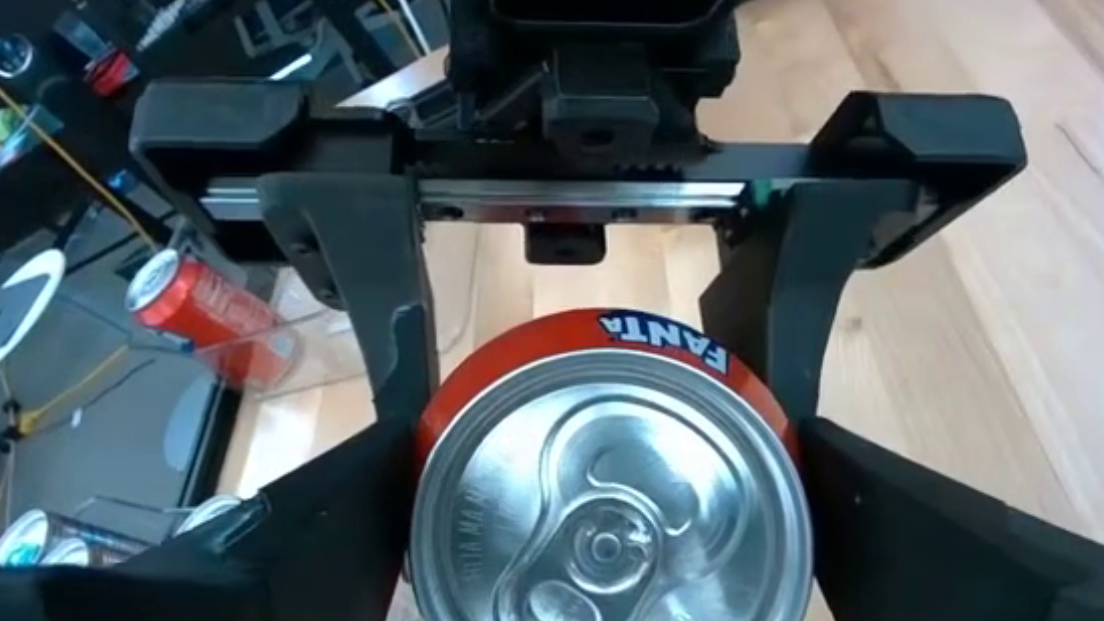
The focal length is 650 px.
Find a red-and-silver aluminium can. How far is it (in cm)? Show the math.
Position in the image: (186, 302)
Edge pixels: (139, 270), (290, 369)
Size in the image = √((290 - 139)² + (369 - 270)²) = 181 px
Actual size ≈ 13.2 cm
Distance = focal length × actual size / size in the image = 650 × 13.2 / 181 = 47.4 cm
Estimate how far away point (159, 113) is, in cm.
11.7
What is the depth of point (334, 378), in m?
0.509
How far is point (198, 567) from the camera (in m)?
0.060
